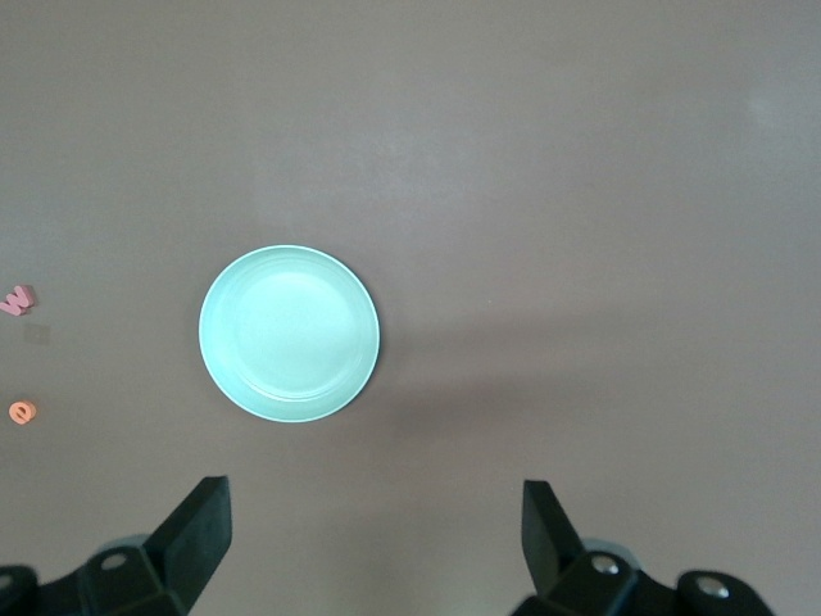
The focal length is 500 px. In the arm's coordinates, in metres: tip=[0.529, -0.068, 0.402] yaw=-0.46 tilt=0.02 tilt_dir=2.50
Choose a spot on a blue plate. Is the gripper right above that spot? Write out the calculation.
Blue plate: at (289, 324)
Spot straight below the gripper: (408, 322)
Gap right in the picture: about -0.135 m
Gap up in the picture: about 0.001 m
Picture right, in the arm's axes = (cos(yaw), sin(yaw)) = (cos(-0.46), sin(-0.46)) = (0.896, -0.444)
Picture up, in the arm's axes = (-sin(yaw), cos(yaw)) = (0.444, 0.896)
Move = gap right * picture right + gap up * picture up = -0.135 * (0.896, -0.444) + 0.001 * (0.444, 0.896) = (-0.121, 0.061) m
Target = tip + move = (0.529, -0.068) + (-0.121, 0.061) = (0.408, -0.007) m
Distance to move = sqrt((-0.121)^2 + 0.061^2) = 0.136 m
Lined up (within 0.02 m)? 0.136 >= 0.02, so no
